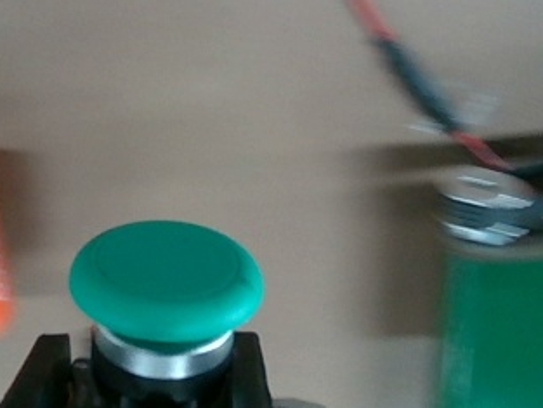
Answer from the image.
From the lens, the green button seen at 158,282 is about 5.1 in away.
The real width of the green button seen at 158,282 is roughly 1.5 in.
